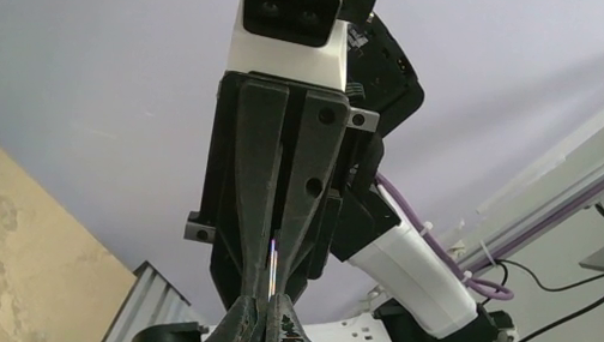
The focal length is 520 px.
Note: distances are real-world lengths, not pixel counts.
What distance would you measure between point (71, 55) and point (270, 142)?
1.790ft

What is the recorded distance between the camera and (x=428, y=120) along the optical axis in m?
0.778

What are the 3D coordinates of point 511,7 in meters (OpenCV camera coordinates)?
(0.289, -0.224, 0.739)

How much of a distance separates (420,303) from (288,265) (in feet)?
0.928

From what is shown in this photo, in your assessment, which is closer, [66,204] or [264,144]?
[264,144]

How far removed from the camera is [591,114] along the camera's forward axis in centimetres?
81.0

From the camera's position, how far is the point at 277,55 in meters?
0.253

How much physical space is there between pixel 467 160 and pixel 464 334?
1.220ft

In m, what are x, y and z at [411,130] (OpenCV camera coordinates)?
(0.162, -0.059, 0.779)

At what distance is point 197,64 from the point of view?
0.688m

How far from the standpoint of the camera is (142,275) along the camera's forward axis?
756 mm

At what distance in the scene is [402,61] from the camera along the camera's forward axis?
0.325m

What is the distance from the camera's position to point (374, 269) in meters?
0.417

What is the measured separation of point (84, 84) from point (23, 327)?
1.066ft

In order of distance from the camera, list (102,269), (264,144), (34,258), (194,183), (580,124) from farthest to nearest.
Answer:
(580,124), (194,183), (102,269), (34,258), (264,144)

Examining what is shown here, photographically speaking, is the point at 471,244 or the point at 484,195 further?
the point at 484,195

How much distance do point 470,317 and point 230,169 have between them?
339 mm

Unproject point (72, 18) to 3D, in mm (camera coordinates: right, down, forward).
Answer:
(-292, -192, 666)

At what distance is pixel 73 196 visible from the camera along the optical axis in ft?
2.414

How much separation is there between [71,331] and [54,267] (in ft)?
0.299

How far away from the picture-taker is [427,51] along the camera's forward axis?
2.442 ft

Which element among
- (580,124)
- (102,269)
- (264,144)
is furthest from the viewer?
(580,124)

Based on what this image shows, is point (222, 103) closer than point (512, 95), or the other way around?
point (222, 103)
